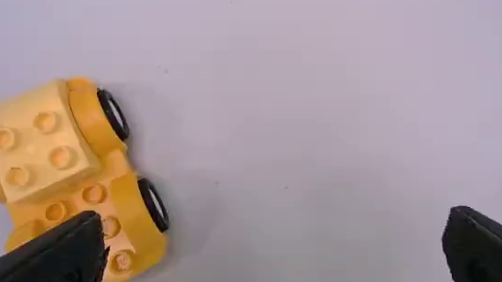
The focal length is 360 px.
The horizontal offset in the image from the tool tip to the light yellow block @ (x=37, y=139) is 0.10 metres left.
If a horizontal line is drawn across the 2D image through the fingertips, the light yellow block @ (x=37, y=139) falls above it.
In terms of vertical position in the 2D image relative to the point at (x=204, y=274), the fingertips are further up.
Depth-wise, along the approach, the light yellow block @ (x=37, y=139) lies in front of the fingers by 0.05 metres.
